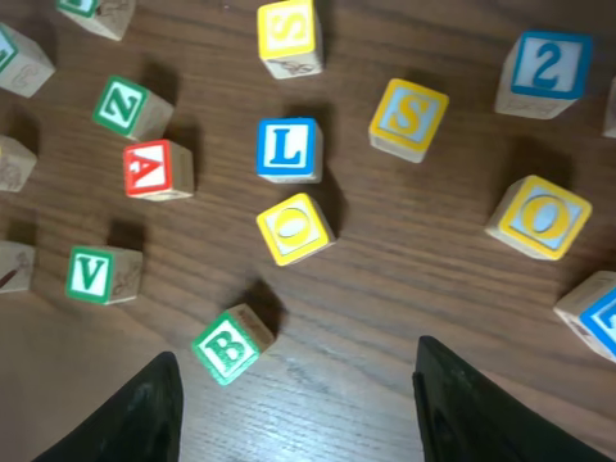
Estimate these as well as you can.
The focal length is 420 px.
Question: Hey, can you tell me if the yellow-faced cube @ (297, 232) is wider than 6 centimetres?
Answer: no

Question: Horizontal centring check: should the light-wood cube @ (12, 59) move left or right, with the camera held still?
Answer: right

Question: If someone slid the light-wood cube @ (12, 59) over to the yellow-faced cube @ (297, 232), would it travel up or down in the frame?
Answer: down

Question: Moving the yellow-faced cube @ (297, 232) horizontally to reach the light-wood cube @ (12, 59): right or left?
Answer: left

